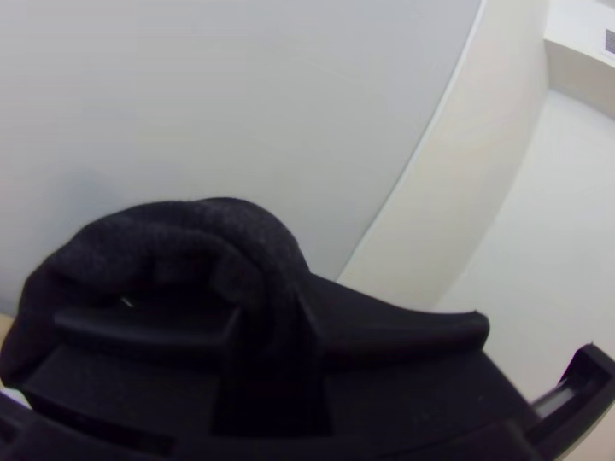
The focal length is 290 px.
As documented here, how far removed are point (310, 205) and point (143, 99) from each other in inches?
11.71

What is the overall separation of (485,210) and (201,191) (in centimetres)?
110.5

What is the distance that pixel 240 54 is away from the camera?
277 mm

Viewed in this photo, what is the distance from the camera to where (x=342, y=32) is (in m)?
0.33

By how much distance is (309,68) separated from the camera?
334 millimetres

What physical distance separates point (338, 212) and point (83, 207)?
15.81 inches

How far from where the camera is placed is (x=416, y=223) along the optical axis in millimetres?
705

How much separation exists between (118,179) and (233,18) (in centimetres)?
22.3

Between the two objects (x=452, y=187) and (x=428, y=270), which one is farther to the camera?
(x=428, y=270)

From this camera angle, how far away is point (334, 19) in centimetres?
30.8

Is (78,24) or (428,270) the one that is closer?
(78,24)

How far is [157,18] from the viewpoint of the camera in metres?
0.20

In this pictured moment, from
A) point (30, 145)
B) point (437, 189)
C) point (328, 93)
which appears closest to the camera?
point (30, 145)

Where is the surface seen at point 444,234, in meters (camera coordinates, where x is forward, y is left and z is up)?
(0.867, -0.438, -0.022)

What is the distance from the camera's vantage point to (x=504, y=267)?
3.705 ft

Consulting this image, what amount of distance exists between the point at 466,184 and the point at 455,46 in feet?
1.43

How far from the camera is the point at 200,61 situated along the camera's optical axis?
0.26 meters

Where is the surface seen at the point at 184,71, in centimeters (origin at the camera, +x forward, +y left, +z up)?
(25.4, 12.7, 16.5)

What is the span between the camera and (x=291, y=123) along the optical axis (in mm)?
366

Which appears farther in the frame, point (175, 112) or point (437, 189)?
point (437, 189)

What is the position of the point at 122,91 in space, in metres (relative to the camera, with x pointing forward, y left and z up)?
(0.229, 0.186, 0.138)

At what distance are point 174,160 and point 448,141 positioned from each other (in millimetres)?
585

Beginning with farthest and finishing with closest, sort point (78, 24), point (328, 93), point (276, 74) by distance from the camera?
point (328, 93), point (276, 74), point (78, 24)
